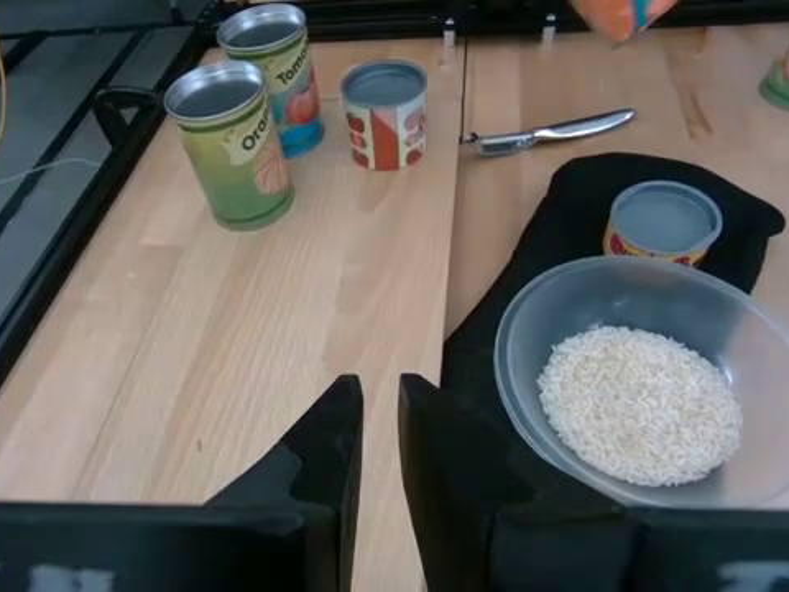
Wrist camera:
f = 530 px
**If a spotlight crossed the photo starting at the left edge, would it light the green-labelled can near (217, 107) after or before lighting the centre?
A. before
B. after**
A. before

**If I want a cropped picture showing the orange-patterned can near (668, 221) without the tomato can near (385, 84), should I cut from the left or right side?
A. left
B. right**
A. left

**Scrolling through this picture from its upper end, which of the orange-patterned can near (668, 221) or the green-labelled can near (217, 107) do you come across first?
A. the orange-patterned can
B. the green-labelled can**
B. the green-labelled can

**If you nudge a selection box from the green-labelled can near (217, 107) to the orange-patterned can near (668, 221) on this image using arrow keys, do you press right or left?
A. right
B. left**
A. right

